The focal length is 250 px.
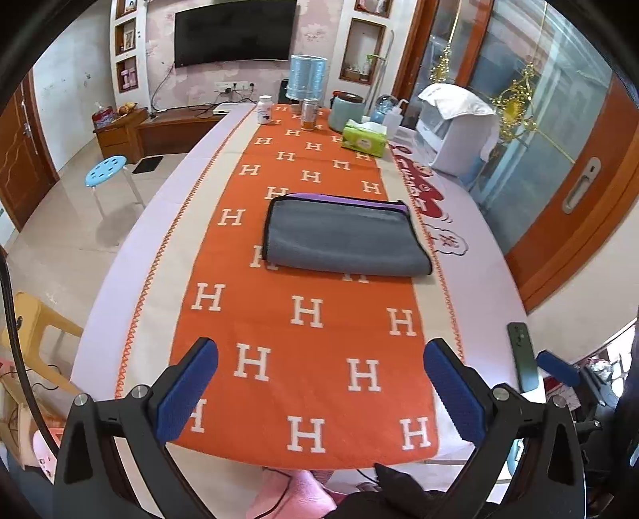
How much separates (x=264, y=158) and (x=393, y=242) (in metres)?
0.398

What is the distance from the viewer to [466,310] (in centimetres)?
40.1

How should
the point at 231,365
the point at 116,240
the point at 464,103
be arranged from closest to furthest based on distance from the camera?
the point at 231,365
the point at 464,103
the point at 116,240

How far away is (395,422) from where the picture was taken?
0.894 ft

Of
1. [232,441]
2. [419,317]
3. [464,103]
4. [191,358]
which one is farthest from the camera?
[464,103]

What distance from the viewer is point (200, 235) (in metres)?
0.409

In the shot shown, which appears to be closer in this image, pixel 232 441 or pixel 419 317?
pixel 232 441

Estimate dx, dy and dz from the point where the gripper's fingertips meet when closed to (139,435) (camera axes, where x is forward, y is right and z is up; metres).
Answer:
(-0.087, -0.050, -0.012)

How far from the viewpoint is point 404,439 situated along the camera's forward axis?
258mm

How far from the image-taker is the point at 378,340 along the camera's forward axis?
34.4 centimetres

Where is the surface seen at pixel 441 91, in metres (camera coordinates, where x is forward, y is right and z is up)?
(0.595, 0.425, 0.616)

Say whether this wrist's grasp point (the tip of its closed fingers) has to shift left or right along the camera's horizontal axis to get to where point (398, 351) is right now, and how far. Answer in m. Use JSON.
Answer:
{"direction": "right", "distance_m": 0.119}

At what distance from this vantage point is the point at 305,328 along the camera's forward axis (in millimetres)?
339

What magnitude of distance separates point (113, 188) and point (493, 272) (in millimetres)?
2600

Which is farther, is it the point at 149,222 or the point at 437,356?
the point at 149,222

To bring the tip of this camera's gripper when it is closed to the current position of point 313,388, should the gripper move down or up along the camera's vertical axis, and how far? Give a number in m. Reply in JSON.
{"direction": "down", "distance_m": 0.117}

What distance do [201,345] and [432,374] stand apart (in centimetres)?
10.6

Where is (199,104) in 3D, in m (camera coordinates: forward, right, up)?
(1.825, -1.186, 1.660)

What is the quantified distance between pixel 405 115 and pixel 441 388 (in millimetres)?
1793

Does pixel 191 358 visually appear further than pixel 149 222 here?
No

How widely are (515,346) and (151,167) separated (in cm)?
263.4

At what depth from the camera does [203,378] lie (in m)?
0.092

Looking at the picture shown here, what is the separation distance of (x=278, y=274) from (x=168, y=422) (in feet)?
1.079

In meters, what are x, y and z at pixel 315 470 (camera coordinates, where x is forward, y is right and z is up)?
(0.227, -0.003, -0.243)

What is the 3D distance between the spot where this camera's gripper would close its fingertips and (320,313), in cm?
22.8

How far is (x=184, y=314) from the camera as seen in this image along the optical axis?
12.57 inches

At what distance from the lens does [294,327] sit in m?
0.338
